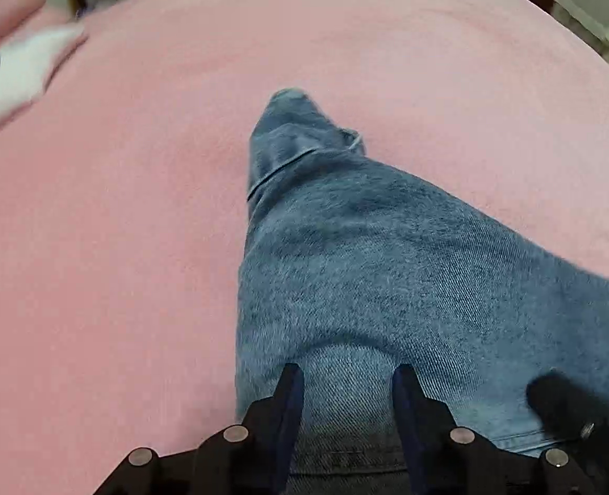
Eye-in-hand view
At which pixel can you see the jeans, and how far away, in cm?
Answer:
396,275, 11.2 centimeters
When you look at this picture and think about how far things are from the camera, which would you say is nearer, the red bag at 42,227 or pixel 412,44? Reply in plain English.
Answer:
I don't see the red bag anywhere in the frame.
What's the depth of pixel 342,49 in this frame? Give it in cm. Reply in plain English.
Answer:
Pixel 342,49 appears at a camera distance of 28.5 centimeters.
